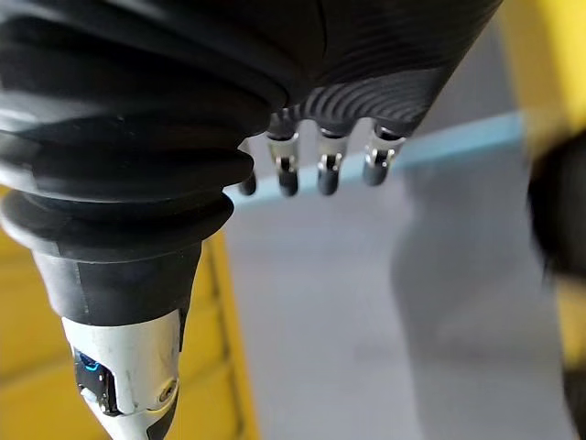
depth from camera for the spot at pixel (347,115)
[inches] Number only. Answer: 3.5
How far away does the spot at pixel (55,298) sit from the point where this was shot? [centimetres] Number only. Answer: 6.4
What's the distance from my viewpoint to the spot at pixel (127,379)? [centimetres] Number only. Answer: 7.3
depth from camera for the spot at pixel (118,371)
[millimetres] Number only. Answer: 71
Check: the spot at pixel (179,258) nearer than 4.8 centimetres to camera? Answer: No
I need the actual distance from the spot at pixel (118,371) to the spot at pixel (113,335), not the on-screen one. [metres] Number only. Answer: 0.011
